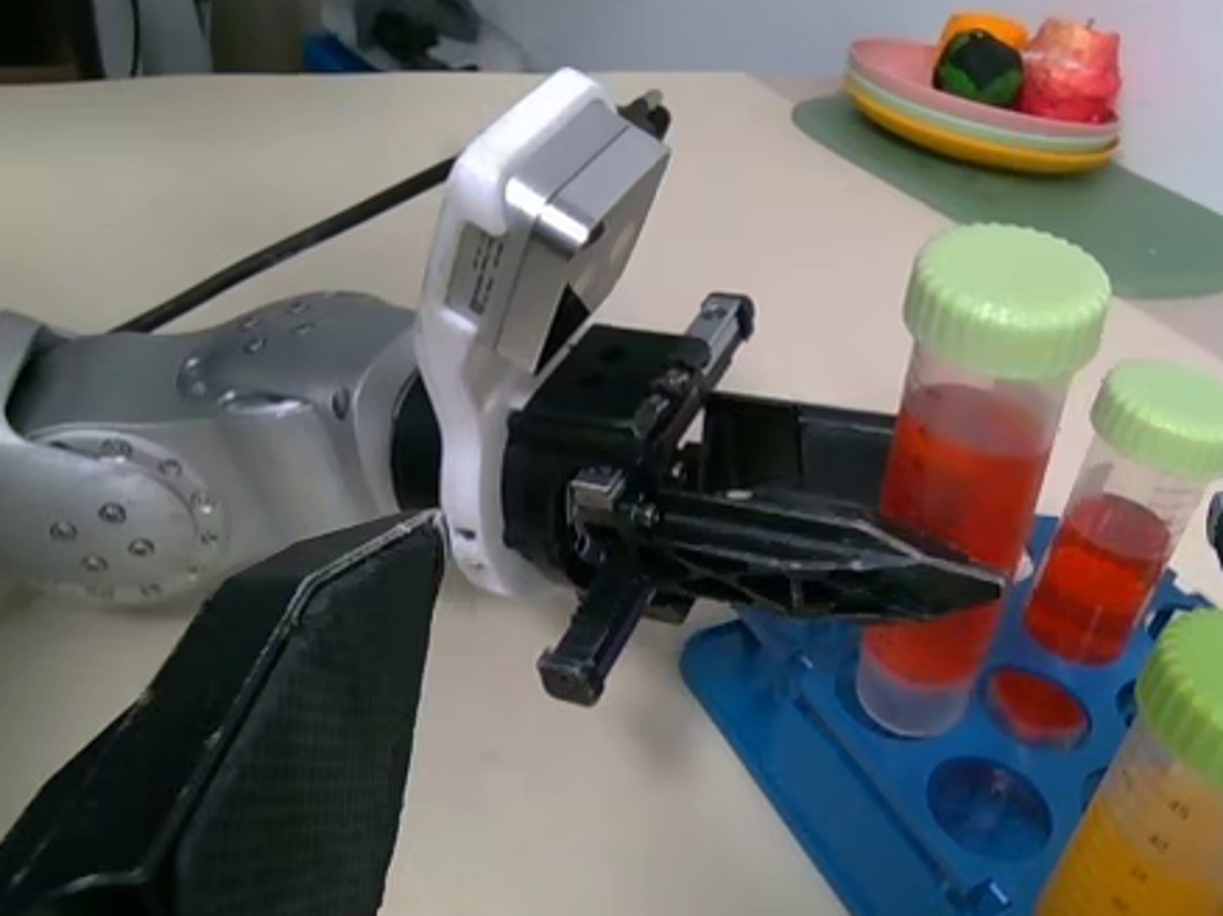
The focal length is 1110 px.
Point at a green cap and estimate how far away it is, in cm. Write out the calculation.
Pixel: (1009, 303)
Edge pixels: (912, 278), (1102, 326)
Apparent span = sqrt((1102 - 912)**2 + (326 - 278)**2) = 196 px
Real span ~ 3.5 cm
Distance = focal length * real span / apparent span = 1110 * 3.5 / 196 = 19.8 cm
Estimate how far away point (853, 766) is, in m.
0.254
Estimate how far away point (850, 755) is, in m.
0.254
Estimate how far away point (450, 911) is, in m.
0.248
